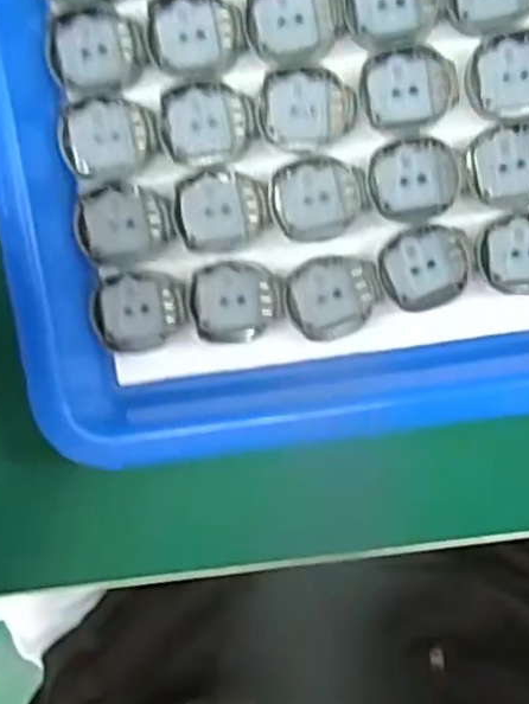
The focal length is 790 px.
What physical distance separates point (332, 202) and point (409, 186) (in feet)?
0.077

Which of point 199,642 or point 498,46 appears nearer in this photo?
point 498,46

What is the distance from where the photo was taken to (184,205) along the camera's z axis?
23.7cm

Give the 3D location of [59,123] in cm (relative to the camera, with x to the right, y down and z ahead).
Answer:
(-6.0, -6.8, 23.6)

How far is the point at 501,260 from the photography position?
8.89 inches

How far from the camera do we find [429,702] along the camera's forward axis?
32.8 cm

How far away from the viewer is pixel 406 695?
0.328 m

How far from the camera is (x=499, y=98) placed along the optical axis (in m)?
0.218

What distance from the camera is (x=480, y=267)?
22.7 centimetres

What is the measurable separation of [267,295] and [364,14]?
8.7 centimetres

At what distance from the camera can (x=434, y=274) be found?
0.754 ft

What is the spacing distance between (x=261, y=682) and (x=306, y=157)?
226 millimetres

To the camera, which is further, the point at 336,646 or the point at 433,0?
the point at 336,646

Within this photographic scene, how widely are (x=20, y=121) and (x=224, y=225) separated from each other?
6.4 centimetres

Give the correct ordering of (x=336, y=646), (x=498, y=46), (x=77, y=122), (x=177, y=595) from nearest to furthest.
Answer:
(x=498, y=46) < (x=77, y=122) < (x=336, y=646) < (x=177, y=595)

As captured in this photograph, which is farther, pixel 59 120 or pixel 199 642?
pixel 199 642

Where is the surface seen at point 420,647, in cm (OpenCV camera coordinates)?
(6.7, 12.5, 34.0)

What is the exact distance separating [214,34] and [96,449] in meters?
0.125

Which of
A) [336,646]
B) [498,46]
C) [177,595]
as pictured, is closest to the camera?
[498,46]

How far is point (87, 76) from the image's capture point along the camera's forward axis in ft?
0.771

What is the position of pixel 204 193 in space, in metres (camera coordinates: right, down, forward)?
(-0.018, -0.048, 0.236)

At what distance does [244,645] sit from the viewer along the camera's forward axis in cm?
35.0

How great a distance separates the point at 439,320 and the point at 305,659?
0.560 ft
